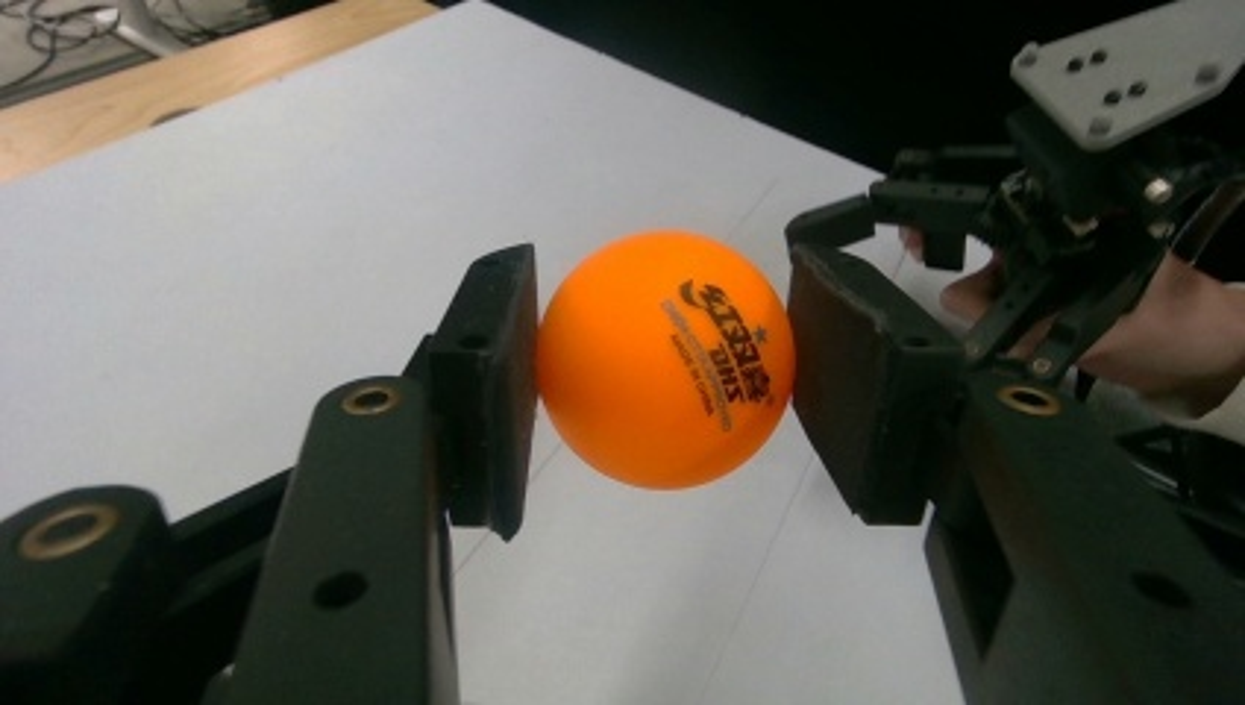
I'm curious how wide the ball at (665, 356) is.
0.044 meters, roughly.
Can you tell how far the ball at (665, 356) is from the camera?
0.098 meters from the camera.
